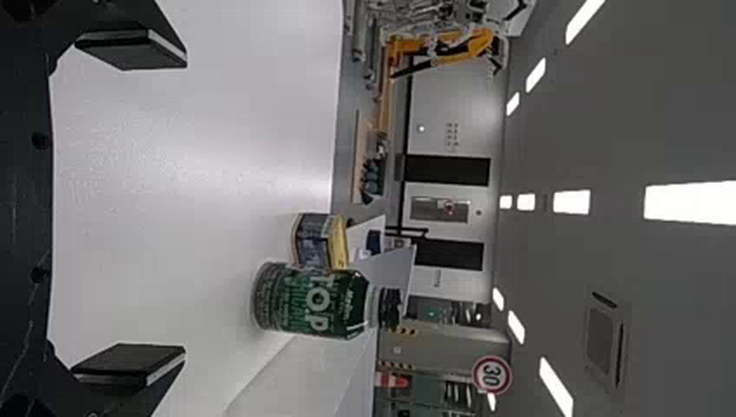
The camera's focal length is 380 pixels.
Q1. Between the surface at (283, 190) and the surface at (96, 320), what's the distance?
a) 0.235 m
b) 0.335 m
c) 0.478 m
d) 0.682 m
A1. a)

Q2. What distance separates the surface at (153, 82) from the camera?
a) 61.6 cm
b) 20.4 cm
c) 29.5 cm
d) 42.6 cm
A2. b)

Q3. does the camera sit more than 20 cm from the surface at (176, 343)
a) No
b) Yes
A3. b)

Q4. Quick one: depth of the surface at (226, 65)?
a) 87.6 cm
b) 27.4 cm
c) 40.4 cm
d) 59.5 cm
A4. b)

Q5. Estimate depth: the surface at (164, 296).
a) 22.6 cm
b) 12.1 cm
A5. a)

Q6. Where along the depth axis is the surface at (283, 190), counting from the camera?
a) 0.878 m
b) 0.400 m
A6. b)

